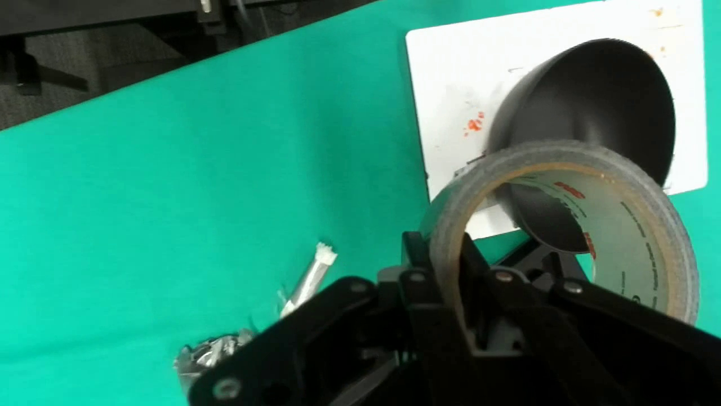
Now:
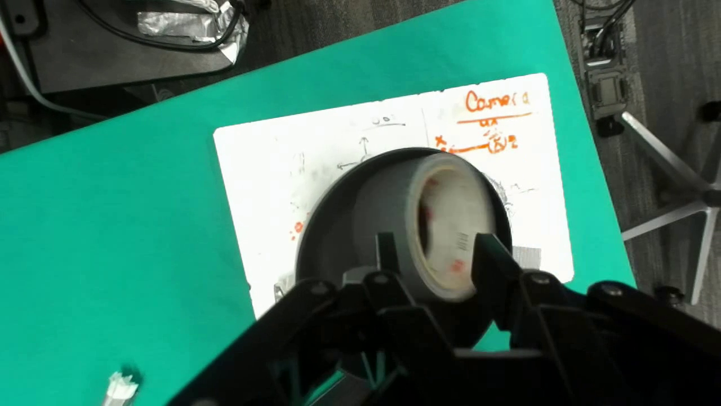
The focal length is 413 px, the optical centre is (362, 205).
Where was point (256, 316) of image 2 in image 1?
[430, 201]
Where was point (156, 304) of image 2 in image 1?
[350, 188]
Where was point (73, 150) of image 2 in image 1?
[288, 48]
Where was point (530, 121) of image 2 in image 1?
[680, 33]
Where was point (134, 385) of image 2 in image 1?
[334, 254]
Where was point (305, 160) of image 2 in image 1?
[479, 63]
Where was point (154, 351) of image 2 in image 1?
[347, 228]
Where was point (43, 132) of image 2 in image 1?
[237, 41]
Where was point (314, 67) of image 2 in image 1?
out of view
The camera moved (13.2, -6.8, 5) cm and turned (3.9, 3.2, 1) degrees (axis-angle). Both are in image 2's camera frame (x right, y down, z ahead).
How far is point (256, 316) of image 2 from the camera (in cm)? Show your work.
Same point in image 1: (430, 201)
Lens distortion: small
Corrected for the turn = (430, 201) rotated by (-3.9, -3.2, -1) degrees = (407, 228)
Shift in x = 407 - 256 = 151 px
Pixels from centre = 407 - 362 = 45 px
Depth = (focal length · move right - pixels from centre · move ahead) / shift = (413 · 13.2 - 45 · 5) / 151 = (5451.6 - 225) / 151 = 5226.6 / 151 = 34.6 cm
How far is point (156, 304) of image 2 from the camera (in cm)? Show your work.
Same point in image 1: (350, 188)
Lens distortion: small
Corrected for the turn = (350, 188) rotated by (-3.9, -3.2, -1) degrees = (327, 217)
Shift in x = 327 - 156 = 171 px
Pixels from centre = 327 - 362 = -35 px
Depth = (focal length · move right - pixels from centre · move ahead) / shift = (413 · 13.2 - (-35) · 5) / 171 = (5451.6 - (-175)) / 171 = 5626.6 / 171 = 32.9 cm
